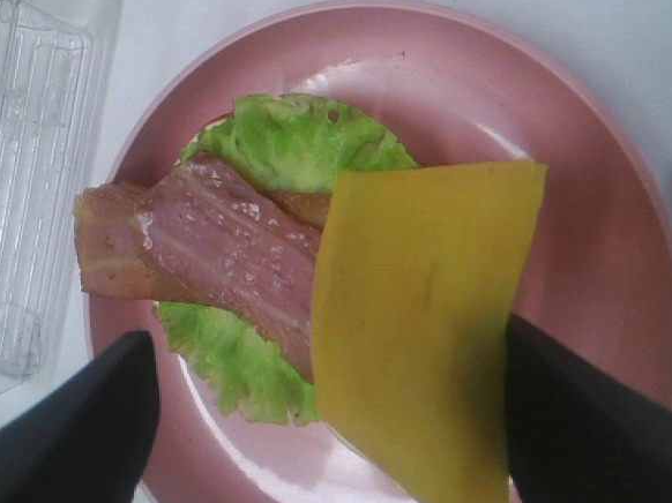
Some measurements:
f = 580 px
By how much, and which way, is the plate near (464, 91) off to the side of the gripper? right by 2.2 in
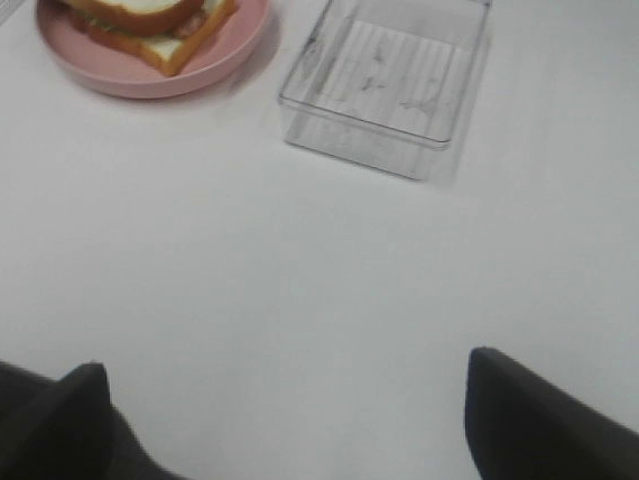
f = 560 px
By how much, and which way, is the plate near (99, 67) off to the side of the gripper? left by 5.8 in
